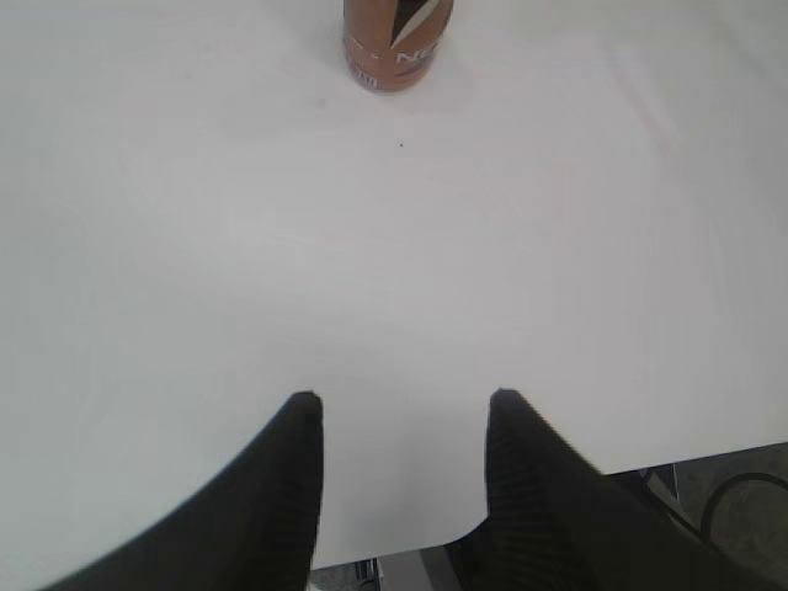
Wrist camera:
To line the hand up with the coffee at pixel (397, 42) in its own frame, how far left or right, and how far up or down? left 0.1 in, up 2.9 in
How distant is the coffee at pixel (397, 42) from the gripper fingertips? 9.5 in
